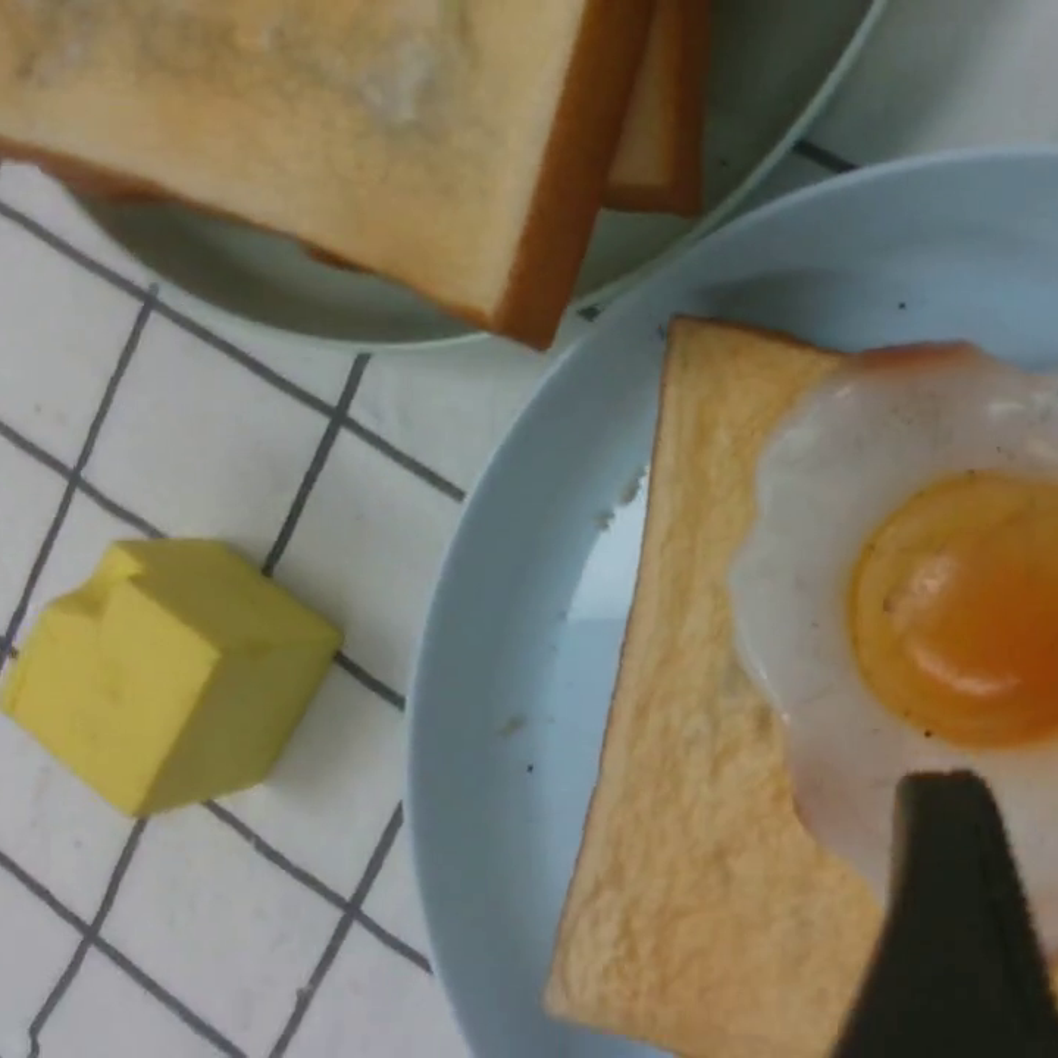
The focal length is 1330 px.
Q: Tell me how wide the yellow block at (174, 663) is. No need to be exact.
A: roughly 5 cm
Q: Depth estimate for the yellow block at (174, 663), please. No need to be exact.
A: roughly 23 cm
